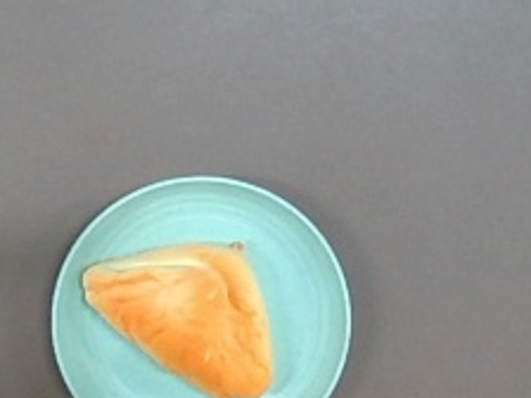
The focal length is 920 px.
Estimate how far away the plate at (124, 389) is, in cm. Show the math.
Real size ≈ 20.0 cm
Edges: (53, 321), (349, 321)
Size in the image = 349 - 53 = 296 px
Distance from the camera = focal length · real size / size in the image = 920 · 20.0 / 296 = 62.2 cm
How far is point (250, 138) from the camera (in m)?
0.611
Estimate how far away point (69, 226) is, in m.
0.622
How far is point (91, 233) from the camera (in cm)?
60.8
